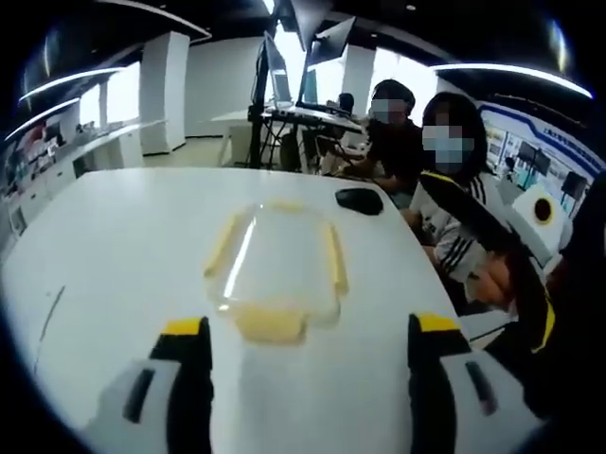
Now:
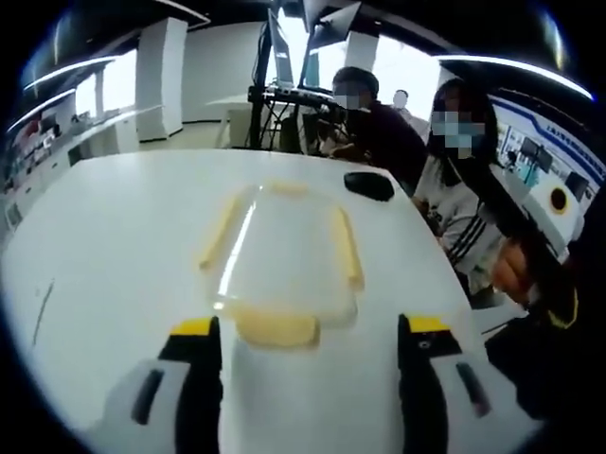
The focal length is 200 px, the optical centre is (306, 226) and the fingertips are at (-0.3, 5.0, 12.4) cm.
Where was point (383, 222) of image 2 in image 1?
[372, 235]
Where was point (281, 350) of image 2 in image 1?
[273, 345]
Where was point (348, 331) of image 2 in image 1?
[332, 329]
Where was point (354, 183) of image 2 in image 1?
[346, 200]
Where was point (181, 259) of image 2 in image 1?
[188, 268]
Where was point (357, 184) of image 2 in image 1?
[348, 200]
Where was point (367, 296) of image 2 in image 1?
[352, 300]
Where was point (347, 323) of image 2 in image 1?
[331, 323]
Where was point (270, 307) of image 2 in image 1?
[266, 308]
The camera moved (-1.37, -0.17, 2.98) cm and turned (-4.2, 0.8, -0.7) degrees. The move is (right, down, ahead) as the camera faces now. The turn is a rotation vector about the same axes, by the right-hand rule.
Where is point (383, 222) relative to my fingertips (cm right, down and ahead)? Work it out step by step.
In image 1: (372, 235)
Lens distortion: too large to triangulate
Estimated depth ~ 28.3 cm
Right of the camera ~ 11.5 cm
Down from the camera ~ -0.5 cm
Offset = (right, down, depth) - fingertips = (11.5, -0.5, 28.3) - (-0.3, 5.0, 12.4) = (11.8, -5.5, 15.9) cm
Between the fingers? no
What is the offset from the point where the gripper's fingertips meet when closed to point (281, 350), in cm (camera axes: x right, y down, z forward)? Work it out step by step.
In image 1: (273, 345)
Lens distortion: noticeable, but triangulation still works here
Corrected for the turn = (273, 345) rotated by (4.2, -0.8, 0.7) degrees = (270, 326)
Parallax in y = 326 - 350 = -24 px
Pixels from centre = 326 - 226 = 100 px
Depth = (focal length * move down - pixels from centre * move ahead) / parallax = (200 * (-0.17) - 100 * 2.98) / (-24) = (-34 - 298) / (-24) = -332 / (-24) = 13.8 cm
Right of the camera ~ -2.0 cm
Down from the camera ~ 10.1 cm
Offset = (right, down, depth) - fingertips = (-2.0, 10.1, 13.8) - (-0.3, 5.0, 12.4) = (-1.7, 5.1, 1.4) cm
Between the fingers? no
